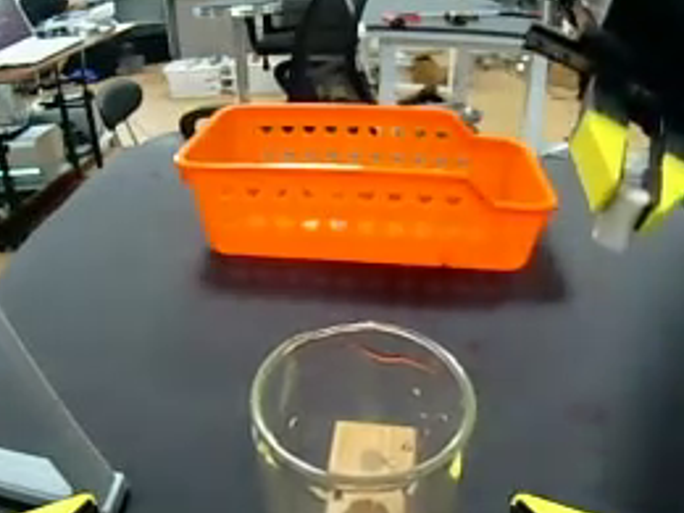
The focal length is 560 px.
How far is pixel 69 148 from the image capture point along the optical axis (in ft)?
7.851

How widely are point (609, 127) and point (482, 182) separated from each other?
0.301 meters

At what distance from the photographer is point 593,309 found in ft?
1.305

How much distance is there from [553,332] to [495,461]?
128 millimetres

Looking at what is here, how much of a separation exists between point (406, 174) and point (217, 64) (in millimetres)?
3459

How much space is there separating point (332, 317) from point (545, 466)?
0.180 metres

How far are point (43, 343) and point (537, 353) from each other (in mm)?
349

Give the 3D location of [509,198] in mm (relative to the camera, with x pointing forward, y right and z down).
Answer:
(516, 159, -56)

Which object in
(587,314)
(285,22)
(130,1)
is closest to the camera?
(587,314)

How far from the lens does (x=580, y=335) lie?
1.221 feet

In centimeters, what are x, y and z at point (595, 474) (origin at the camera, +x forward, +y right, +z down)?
(27.1, 14.3, 11.8)

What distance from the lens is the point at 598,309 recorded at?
0.398 meters

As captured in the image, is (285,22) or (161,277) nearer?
(161,277)

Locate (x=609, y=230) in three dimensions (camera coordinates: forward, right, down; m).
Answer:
(0.217, 0.113, -0.013)

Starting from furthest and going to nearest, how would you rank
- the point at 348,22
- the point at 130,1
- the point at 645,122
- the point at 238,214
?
the point at 130,1
the point at 348,22
the point at 238,214
the point at 645,122

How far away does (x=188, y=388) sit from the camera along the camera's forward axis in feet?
1.079

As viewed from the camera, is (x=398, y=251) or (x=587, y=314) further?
(x=398, y=251)

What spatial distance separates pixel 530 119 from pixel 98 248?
1.651 metres

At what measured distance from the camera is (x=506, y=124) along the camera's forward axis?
10.184 ft

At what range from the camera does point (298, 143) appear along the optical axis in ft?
1.769

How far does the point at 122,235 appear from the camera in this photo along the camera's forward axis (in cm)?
48.9

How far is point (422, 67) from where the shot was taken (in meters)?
3.779
